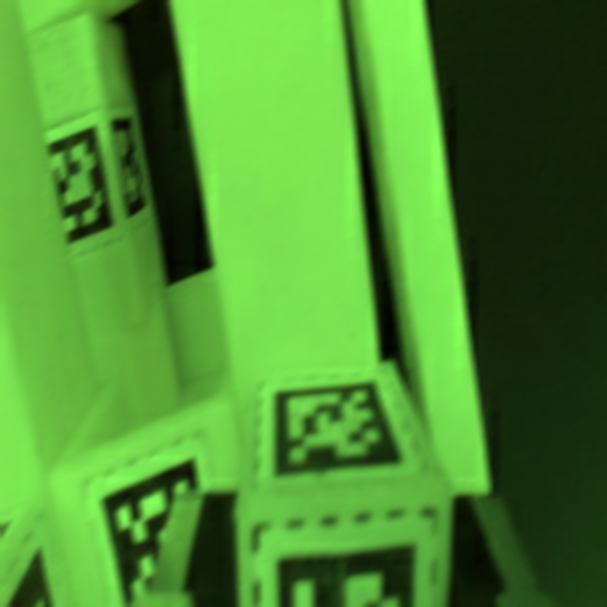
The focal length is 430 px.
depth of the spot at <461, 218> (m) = 0.191
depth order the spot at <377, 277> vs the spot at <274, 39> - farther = spot at <377, 277>
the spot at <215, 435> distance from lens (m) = 0.129
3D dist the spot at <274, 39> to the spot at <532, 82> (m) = 0.122
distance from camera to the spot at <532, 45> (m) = 0.181
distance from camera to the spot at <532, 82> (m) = 0.183
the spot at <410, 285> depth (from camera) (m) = 0.161
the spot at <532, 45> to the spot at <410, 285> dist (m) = 0.083
